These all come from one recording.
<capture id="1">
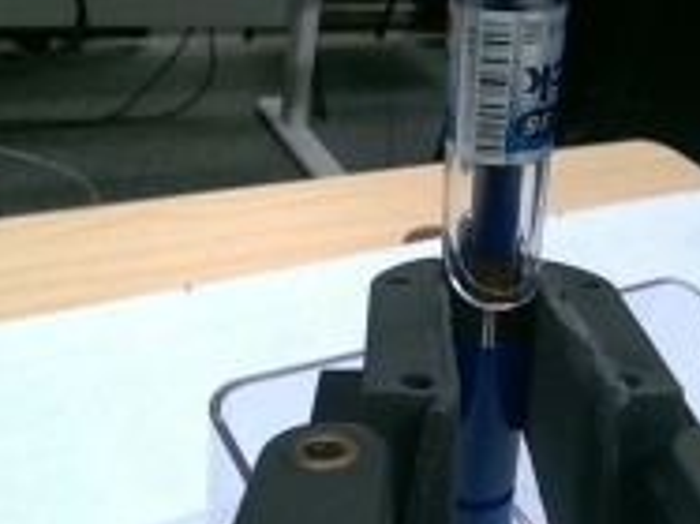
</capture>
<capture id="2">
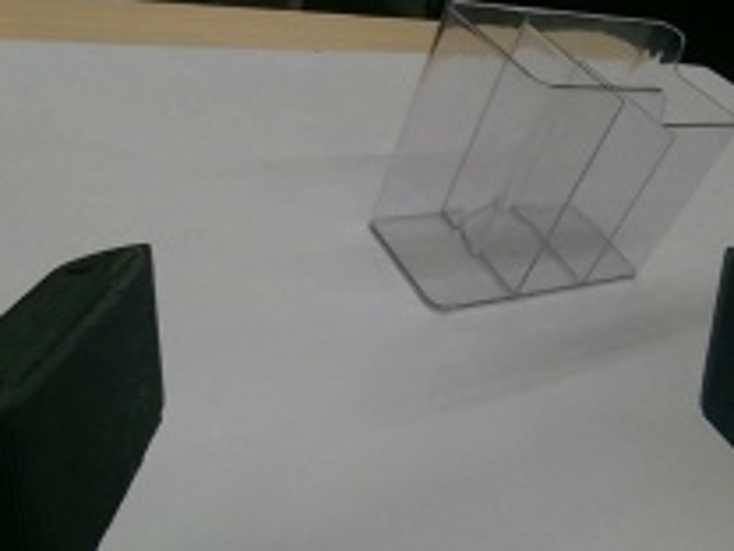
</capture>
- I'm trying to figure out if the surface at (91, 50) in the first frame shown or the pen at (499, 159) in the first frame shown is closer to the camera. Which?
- the pen at (499, 159) in the first frame shown
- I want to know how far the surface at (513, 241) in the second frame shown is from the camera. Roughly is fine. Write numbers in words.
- twelve inches
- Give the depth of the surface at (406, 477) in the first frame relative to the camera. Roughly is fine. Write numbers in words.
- three inches
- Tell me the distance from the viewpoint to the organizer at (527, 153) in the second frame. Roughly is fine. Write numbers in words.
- ten inches
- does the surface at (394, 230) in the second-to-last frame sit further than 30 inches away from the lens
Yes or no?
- no
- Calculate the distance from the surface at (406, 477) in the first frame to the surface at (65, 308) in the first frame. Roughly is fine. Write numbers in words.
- twelve inches
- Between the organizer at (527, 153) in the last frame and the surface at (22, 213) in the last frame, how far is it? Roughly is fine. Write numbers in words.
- seven inches
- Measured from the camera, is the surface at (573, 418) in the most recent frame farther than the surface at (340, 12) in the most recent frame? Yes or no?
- no
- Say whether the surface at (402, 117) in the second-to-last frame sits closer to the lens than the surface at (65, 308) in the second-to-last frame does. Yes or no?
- no
